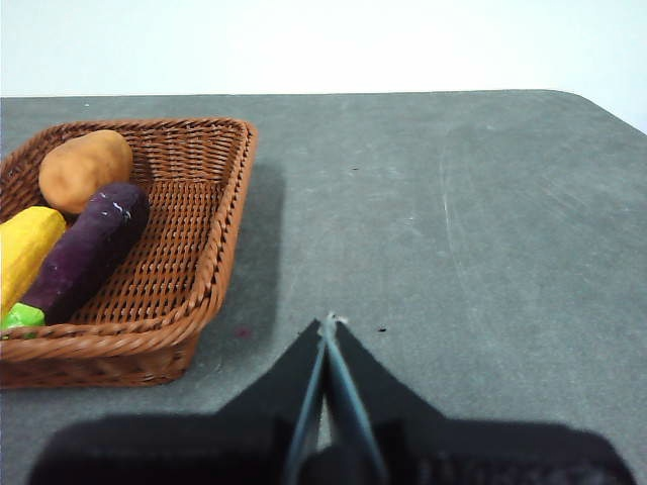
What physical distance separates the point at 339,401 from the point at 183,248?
271 millimetres

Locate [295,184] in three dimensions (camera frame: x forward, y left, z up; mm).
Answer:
(455, 36, 57)

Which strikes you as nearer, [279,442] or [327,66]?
[279,442]

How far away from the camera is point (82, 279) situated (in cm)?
26.9

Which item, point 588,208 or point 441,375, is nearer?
point 441,375

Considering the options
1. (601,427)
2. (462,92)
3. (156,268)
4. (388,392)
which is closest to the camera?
(388,392)

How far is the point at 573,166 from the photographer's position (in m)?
0.49

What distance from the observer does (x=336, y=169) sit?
1.587 ft

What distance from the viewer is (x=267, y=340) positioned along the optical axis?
0.938ft

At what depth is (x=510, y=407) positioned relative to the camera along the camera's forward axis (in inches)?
9.75

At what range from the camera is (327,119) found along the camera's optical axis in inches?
23.86

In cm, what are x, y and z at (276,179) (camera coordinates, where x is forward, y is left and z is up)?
(46.3, 5.6, 6.3)

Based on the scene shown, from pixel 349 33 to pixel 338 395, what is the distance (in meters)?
0.64

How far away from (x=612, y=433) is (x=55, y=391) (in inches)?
11.77

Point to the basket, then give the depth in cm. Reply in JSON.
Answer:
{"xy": [218, 265], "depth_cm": 25.3}

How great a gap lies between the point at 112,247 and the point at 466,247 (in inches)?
10.25

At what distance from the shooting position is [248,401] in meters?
0.08

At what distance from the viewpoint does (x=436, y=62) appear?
67.9cm
